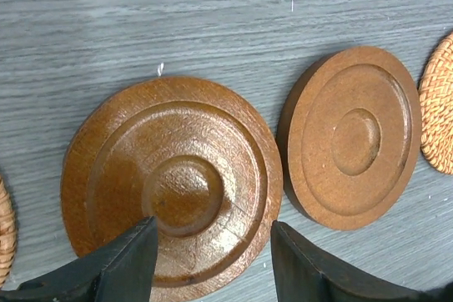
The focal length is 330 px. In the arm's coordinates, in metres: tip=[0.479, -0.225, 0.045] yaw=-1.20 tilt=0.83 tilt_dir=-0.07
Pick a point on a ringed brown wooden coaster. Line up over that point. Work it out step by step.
Ringed brown wooden coaster: pixel (178, 150)
Going straight down, the gripper lands at: (200, 218)
Error right in the picture ≈ -0.012 m
Error up in the picture ≈ 0.033 m
Picture right, in the arm's axes = (cos(yaw), sin(yaw)) = (cos(-1.20), sin(-1.20)) = (0.362, -0.932)
Picture up, in the arm's axes = (-sin(yaw), cos(yaw)) = (0.932, 0.362)
Move = error right × picture right + error up × picture up = -0.012 × (0.362, -0.932) + 0.033 × (0.932, 0.362) = (0.026, 0.023) m
New position = tip + move = (0.479, -0.225) + (0.026, 0.023) = (0.505, -0.202) m
Distance to move = √(0.026² + 0.023²) = 0.035 m
Lined up before the move (within 0.02 m)? 0.035 ≥ 0.02, so no
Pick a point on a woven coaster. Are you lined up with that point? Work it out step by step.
Woven coaster: pixel (452, 88)
Going straight down, the gripper lands at: (200, 218)
Error right in the picture ≈ 0.190 m
Error up in the picture ≈ 0.076 m
Picture right, in the arm's axes = (cos(yaw), sin(yaw)) = (cos(-1.20), sin(-1.20)) = (0.362, -0.932)
Picture up, in the arm's axes = (-sin(yaw), cos(yaw)) = (0.932, 0.362)
Move = error right × picture right + error up × picture up = 0.190 × (0.362, -0.932) + 0.076 × (0.932, 0.362) = (0.140, -0.150) m
New position = tip + move = (0.479, -0.225) + (0.140, -0.150) = (0.619, -0.375) m
Distance to move = √(0.140² + (-0.150)²) = 0.205 m
Lined up (within 0.02 m)? 0.205 ≥ 0.02, so no
